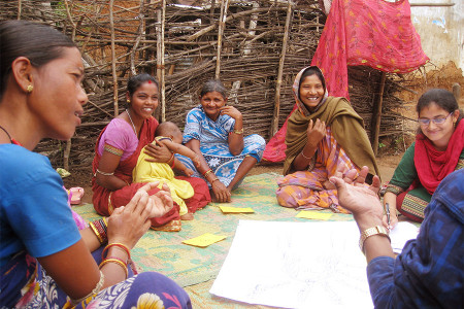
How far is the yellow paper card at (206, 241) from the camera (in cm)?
243.8
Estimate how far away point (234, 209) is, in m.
3.143
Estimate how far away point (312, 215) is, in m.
2.999
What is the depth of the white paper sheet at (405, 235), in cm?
219.5
